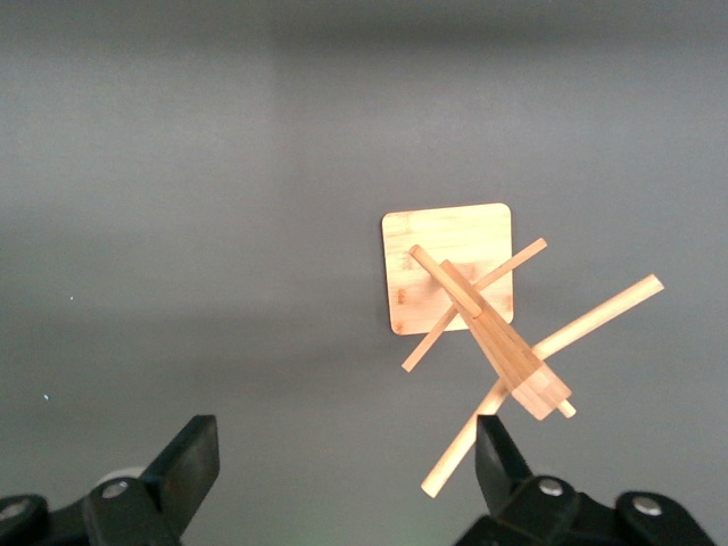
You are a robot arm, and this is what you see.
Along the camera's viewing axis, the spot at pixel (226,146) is 54.6 centimetres out.
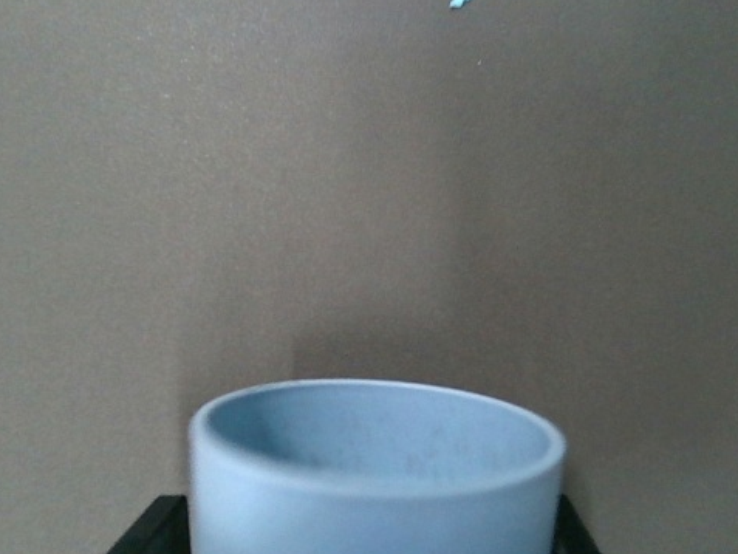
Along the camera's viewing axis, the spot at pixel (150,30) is 18.9 centimetres out.
